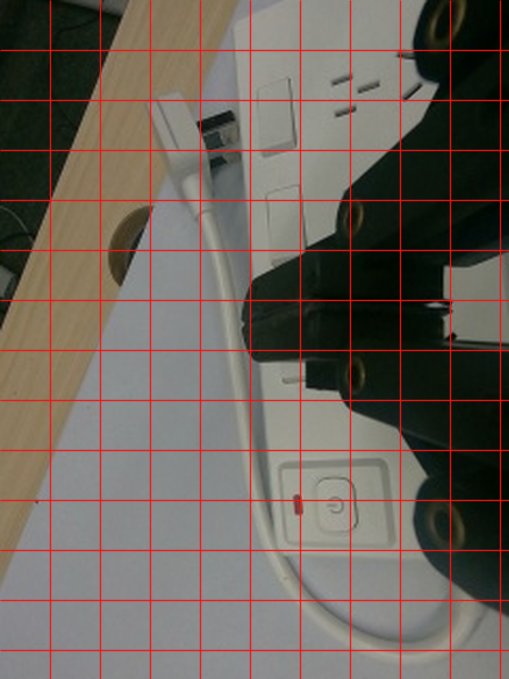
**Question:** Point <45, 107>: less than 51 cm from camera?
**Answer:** no

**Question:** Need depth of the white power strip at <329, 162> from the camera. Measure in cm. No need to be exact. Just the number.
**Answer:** 17

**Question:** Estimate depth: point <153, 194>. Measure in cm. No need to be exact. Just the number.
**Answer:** 26

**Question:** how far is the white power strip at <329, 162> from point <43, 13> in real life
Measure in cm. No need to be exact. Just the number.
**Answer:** 136

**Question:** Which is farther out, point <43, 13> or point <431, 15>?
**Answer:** point <43, 13>

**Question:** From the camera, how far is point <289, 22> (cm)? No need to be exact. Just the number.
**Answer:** 18

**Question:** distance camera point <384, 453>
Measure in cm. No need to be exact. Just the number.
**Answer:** 15

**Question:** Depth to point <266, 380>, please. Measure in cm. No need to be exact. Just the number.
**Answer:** 17

